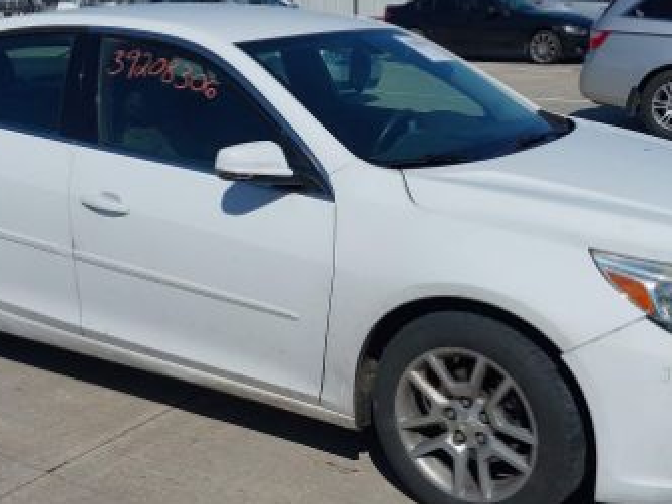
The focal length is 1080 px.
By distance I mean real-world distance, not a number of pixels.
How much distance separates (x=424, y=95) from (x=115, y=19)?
126cm

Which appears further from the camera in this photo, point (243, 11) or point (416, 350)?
point (243, 11)

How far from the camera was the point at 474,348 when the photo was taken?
3301mm

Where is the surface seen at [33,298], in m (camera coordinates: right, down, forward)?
(-1.23, 0.19, 4.35)

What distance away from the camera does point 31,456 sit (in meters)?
3.96

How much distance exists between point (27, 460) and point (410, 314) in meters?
1.56

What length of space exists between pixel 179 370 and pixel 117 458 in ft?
1.29

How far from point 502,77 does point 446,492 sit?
1571 cm

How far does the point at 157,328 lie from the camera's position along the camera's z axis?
3990 mm

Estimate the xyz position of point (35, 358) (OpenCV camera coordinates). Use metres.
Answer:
(-1.39, 0.49, 4.95)

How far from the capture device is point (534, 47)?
20.7m

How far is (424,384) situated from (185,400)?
1365 millimetres

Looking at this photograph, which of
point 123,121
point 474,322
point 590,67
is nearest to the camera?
point 474,322

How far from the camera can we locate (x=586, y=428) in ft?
10.6

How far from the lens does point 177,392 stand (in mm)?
4539

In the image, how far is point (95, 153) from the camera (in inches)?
160

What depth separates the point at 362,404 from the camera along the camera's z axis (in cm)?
363

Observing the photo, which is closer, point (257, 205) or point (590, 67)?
point (257, 205)

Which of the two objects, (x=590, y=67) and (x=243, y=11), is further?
(x=590, y=67)

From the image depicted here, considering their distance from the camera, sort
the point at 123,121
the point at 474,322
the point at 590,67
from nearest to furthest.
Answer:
the point at 474,322, the point at 123,121, the point at 590,67

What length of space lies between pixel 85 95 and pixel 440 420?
1.89 meters

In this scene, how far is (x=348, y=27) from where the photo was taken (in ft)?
14.9

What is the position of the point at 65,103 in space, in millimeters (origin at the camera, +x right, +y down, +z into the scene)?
(-1060, -580, 4225)
